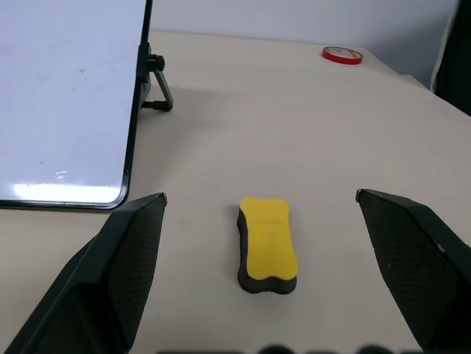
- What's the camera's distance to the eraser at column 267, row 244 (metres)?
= 0.190
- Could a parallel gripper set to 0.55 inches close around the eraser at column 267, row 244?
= No.
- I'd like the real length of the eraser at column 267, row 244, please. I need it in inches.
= 2.6
